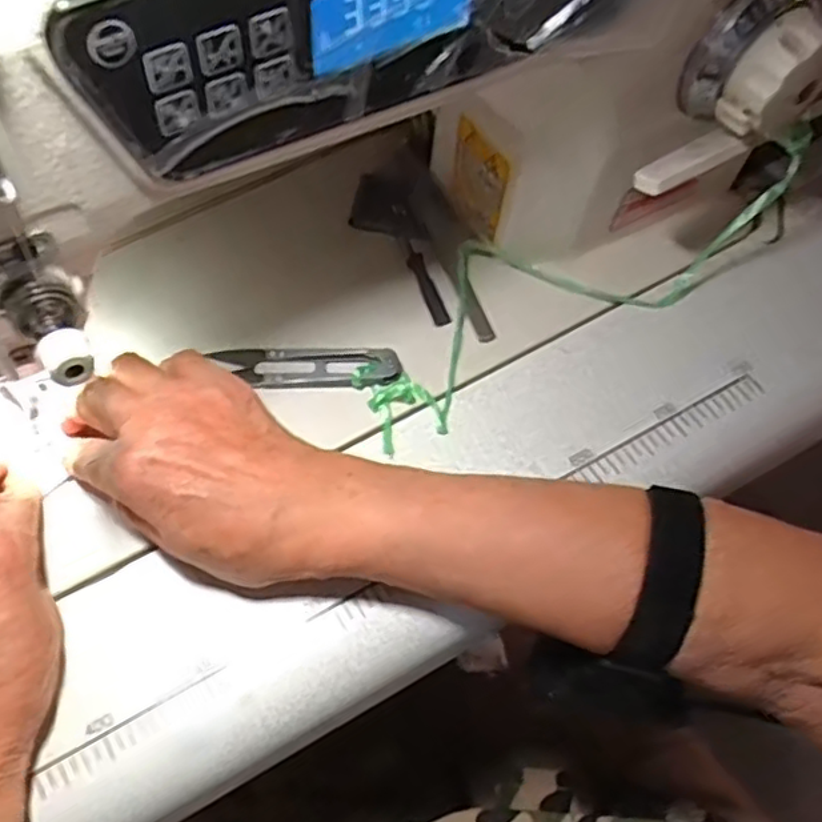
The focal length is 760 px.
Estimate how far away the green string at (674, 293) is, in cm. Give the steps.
Opposite edges: (372, 389), (812, 142)
Real size ≈ 25.9 cm
Size in pixels = sqrt((812 - 372)^2 + (389 - 142)^2) = 505 px
Depth = focal length * real size / size in pixels = 760 * 25.9 / 505 = 39.0 cm
